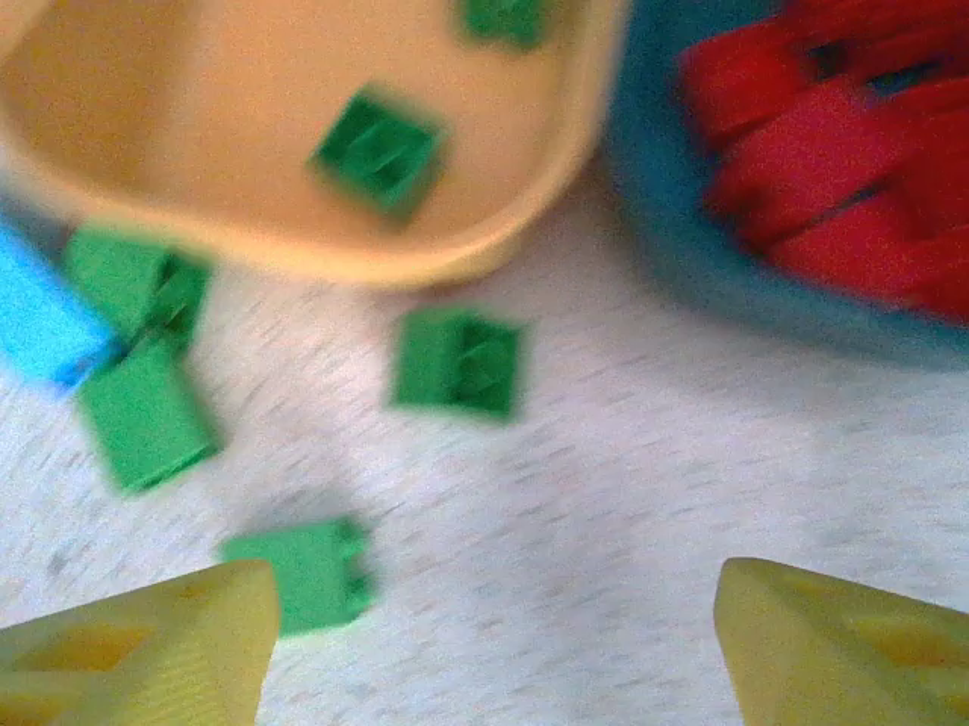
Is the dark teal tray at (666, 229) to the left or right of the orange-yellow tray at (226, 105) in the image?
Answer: right
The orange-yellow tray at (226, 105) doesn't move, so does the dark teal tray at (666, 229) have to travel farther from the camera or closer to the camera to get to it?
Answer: farther
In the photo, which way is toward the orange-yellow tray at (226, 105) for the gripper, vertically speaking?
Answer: up
